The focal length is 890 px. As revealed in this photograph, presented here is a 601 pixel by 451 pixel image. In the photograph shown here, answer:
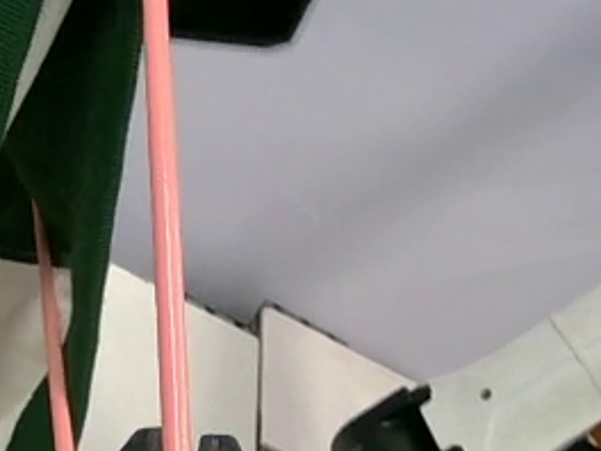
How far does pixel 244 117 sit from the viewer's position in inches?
28.74

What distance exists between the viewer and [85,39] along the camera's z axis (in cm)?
19.1

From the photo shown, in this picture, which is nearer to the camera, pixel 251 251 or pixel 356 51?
pixel 356 51

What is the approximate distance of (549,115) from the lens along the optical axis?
2.431 feet

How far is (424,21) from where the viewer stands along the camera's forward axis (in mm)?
700

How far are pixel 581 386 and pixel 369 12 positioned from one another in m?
0.340

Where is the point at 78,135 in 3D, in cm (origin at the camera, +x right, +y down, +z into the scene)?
(-4.9, -2.0, 19.8)

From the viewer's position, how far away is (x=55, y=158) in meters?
0.202

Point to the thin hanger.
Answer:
(162,199)

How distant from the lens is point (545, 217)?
785 mm

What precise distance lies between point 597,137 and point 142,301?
388 millimetres

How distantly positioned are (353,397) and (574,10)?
34.9 cm

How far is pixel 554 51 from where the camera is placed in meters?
0.715

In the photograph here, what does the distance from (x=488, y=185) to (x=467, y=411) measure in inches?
12.34

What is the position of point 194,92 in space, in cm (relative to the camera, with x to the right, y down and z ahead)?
(-8.5, -10.4, 71.7)

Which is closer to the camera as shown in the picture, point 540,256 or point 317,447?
point 317,447

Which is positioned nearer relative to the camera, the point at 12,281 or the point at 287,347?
the point at 12,281

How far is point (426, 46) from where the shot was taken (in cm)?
71.0
